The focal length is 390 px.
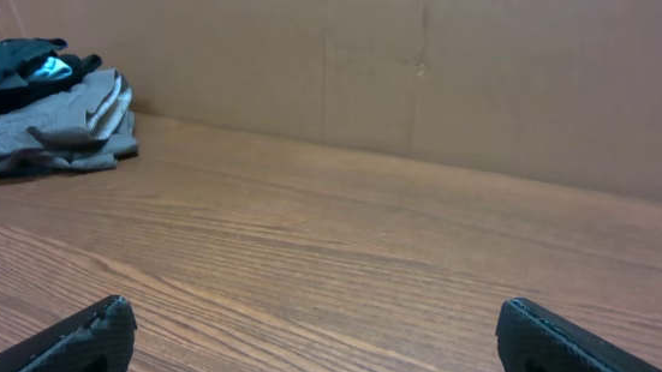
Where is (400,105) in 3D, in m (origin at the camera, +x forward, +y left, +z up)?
(0.610, -0.108, 0.127)

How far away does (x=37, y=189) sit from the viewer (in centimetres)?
49.8

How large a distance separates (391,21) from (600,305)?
42.7cm

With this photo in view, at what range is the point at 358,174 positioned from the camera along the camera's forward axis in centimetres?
58.1

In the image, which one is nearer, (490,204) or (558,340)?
(558,340)

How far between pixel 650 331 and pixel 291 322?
1.000 feet

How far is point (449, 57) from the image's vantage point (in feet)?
1.83

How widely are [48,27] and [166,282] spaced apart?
0.70 metres

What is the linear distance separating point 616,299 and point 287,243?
1.054 feet

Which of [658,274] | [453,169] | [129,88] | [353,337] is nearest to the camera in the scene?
[353,337]

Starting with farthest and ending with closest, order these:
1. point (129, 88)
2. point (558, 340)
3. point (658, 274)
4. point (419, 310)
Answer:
point (129, 88), point (658, 274), point (419, 310), point (558, 340)

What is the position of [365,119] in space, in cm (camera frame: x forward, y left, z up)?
(63.9, -5.6, 10.9)

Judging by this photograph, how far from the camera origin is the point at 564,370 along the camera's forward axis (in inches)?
2.92

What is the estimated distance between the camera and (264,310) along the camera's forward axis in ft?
1.11

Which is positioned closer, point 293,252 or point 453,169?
point 293,252

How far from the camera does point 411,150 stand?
0.64 m

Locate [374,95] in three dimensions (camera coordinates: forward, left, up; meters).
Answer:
(0.616, -0.068, 0.144)

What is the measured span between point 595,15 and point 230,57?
1.738ft

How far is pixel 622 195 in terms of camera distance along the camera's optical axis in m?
0.56

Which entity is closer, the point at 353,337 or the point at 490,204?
the point at 353,337

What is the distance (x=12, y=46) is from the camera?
540 millimetres

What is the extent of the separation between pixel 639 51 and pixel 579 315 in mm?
350

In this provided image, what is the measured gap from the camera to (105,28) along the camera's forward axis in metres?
0.71
